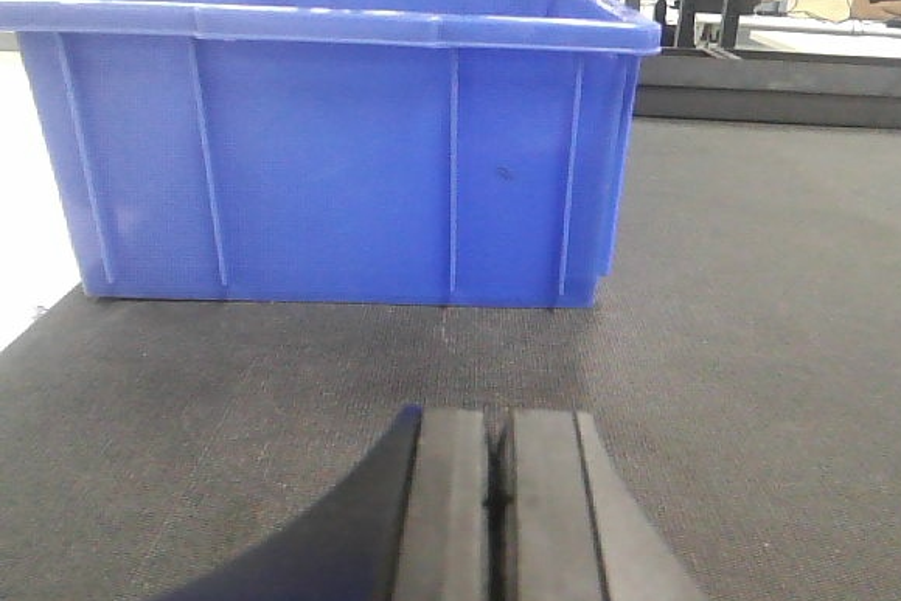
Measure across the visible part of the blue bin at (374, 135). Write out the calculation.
Actual size ≈ 31.2 cm
Opposite edges: (44, 128), (626, 141)
Size in the image = √((626 - 44)² + (141 - 128)²) = 582 px
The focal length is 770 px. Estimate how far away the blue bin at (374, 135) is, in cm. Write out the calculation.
Distance = focal length × actual size / size in the image = 770 × 31.2 / 582 = 41.3 cm
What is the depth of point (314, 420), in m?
0.355
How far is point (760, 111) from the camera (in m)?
1.005
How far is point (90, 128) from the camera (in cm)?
40.5
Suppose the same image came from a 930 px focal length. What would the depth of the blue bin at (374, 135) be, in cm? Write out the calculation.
Distance = focal length × actual size / size in the image = 930 × 31.2 / 582 = 49.9 cm
